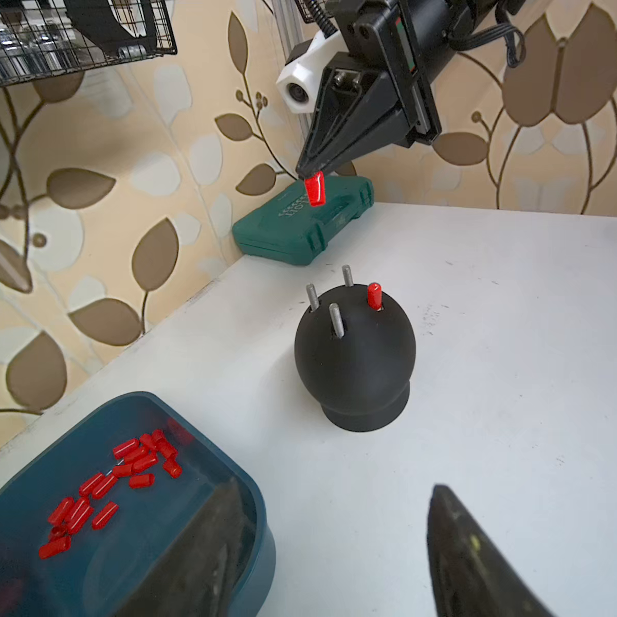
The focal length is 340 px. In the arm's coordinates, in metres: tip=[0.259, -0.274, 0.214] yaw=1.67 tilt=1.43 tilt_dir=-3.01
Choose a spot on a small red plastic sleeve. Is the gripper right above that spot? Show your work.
Small red plastic sleeve: at (374, 296)
Where the gripper would land: below the image
Gap right in the image ≈ 0.021 m
Gap up in the image ≈ 0.196 m
Image right, in the arm's axes = (cos(yaw), sin(yaw)) = (cos(1.67), sin(1.67)) = (-0.099, 0.995)
Image up, in the arm's axes = (-sin(yaw), cos(yaw)) = (-0.995, -0.099)
Move = gap right · image right + gap up · image up = 0.021 · (-0.099, 0.995) + 0.196 · (-0.995, -0.099) = (-0.197, 0.001) m
Goal = tip + move = (0.259, -0.274) + (-0.197, 0.001) = (0.062, -0.273) m
Distance to move = √((-0.197)² + 0.001²) = 0.197 m
Lined up (within 0.02 m)? 0.197 ≥ 0.02, so no
